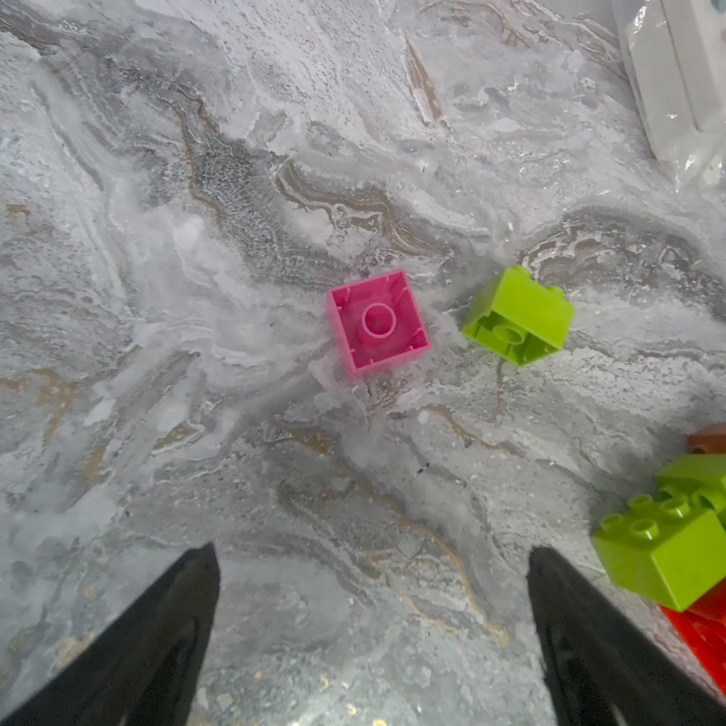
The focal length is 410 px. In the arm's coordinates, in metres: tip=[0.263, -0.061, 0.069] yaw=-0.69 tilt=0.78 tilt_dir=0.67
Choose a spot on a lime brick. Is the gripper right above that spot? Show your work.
Lime brick: at (665, 550)
Going straight down, the gripper lands at: (340, 534)
Offset right in the picture ≈ 0.109 m
Offset up in the picture ≈ -0.005 m
Picture right, in the arm's axes = (cos(yaw), sin(yaw)) = (cos(-0.69), sin(-0.69)) = (0.771, -0.637)
Picture up, in the arm's axes = (-sin(yaw), cos(yaw)) = (0.637, 0.771)
Move = offset right · picture right + offset up · picture up = 0.109 · (0.771, -0.637) + (-0.005) · (0.637, 0.771) = (0.081, -0.073) m
New position = tip + move = (0.263, -0.061) + (0.081, -0.073) = (0.344, -0.134) m
Distance to move = √(0.081² + (-0.073)²) = 0.109 m
Lined up (within 0.02 m)? 0.109 ≥ 0.02, so no
